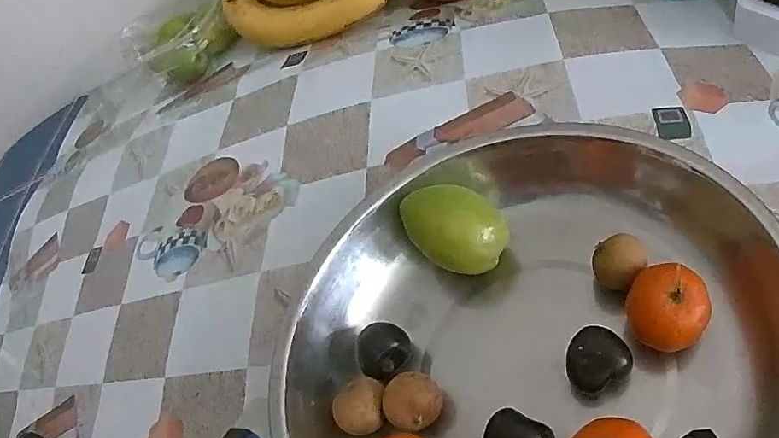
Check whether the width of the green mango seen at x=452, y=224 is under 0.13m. yes
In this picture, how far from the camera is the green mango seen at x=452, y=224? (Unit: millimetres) ~237mm
